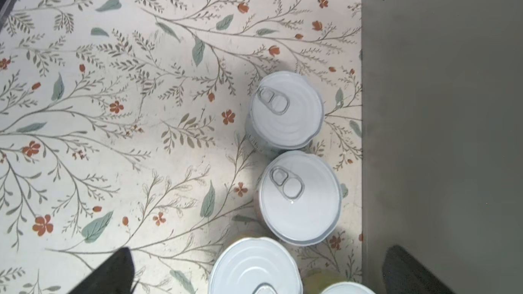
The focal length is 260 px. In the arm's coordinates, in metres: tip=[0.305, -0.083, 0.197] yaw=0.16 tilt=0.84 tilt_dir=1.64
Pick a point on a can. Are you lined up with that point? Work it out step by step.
Can: at (254, 282)
Going straight down, the gripper lands at: (241, 241)
Error right in the picture ≈ 0.012 m
Error up in the picture ≈ -0.028 m
Picture right, in the arm's axes = (cos(yaw), sin(yaw)) = (cos(0.16), sin(0.16)) = (0.987, 0.159)
Picture up, in the arm's axes = (-sin(yaw), cos(yaw)) = (-0.159, 0.987)
Move = error right * picture right + error up * picture up = 0.012 * (0.987, 0.159) + (-0.028) * (-0.159, 0.987) = (0.016, -0.026) m
Goal = tip + move = (0.305, -0.083) + (0.016, -0.026) = (0.321, -0.109) m
Distance to move = sqrt(0.016^2 + (-0.026)^2) = 0.031 m
Lined up (within 0.02 m)? 0.031 >= 0.02, so no
